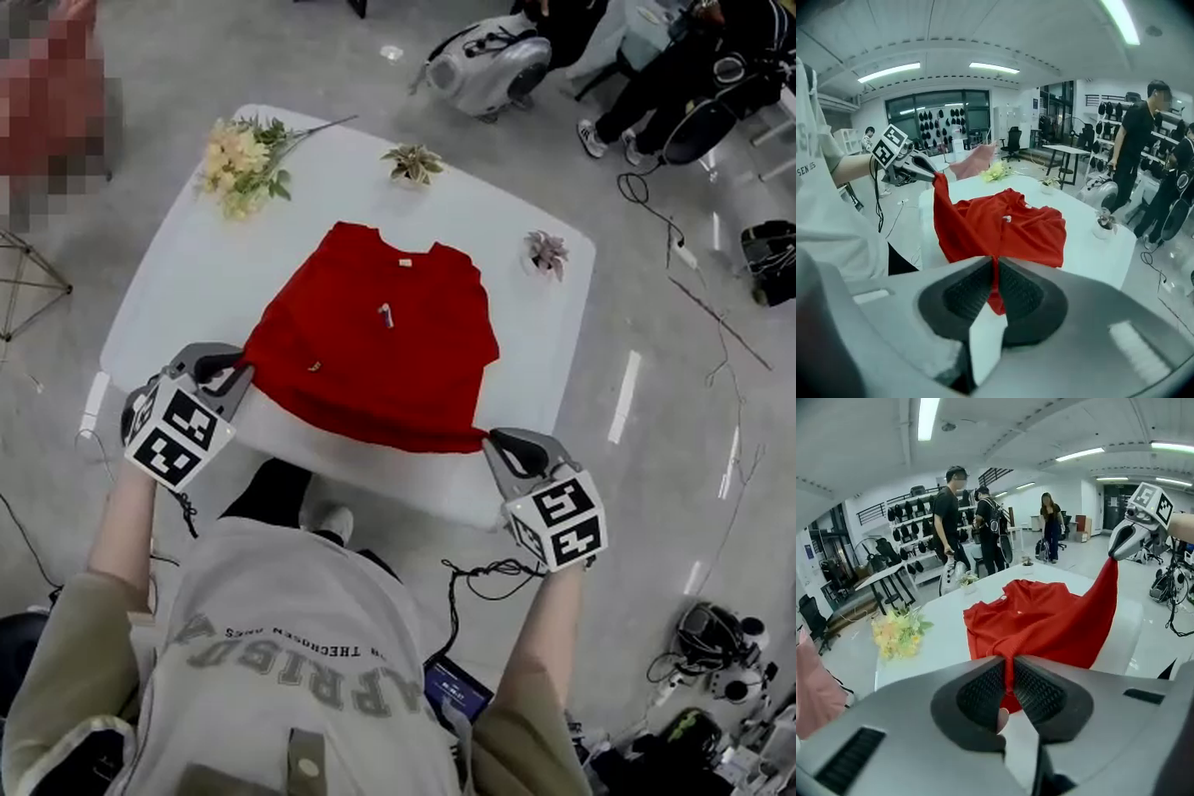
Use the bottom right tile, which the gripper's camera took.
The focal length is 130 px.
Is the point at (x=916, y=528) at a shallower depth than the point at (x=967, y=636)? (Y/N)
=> N.
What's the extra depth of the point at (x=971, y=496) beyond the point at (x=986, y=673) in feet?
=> 7.7
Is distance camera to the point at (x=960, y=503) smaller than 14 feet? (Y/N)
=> Y.
